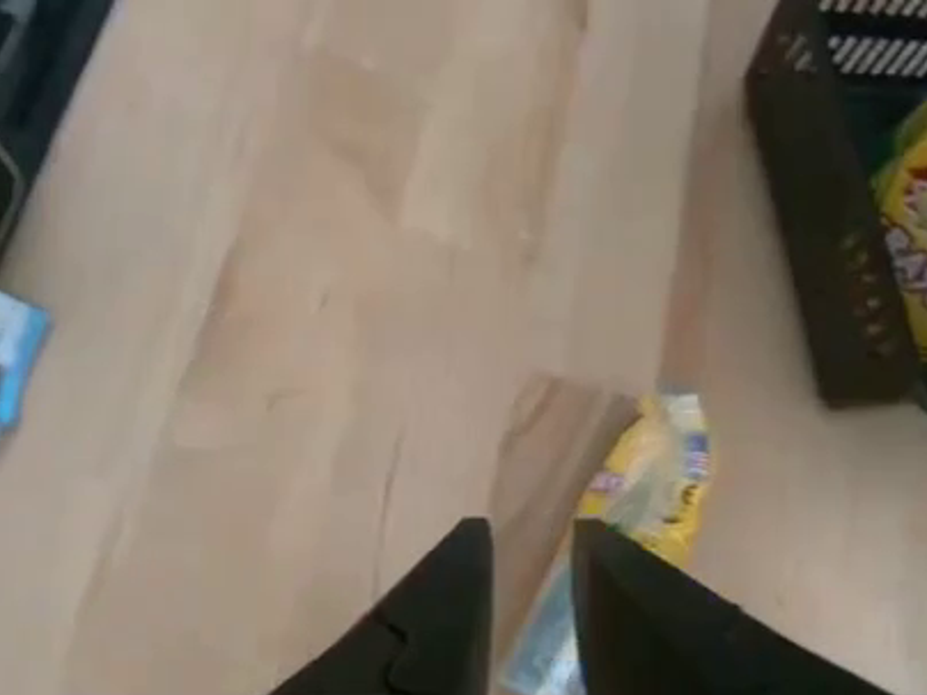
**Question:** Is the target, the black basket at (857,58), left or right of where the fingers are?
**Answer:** right

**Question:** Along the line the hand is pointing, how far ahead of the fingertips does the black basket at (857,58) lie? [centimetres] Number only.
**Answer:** 20.6

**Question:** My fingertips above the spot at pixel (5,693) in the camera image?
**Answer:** yes

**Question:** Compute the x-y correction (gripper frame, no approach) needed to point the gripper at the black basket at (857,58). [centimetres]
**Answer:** right 13.1 and up 8.4

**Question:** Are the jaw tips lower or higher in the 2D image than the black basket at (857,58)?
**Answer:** lower

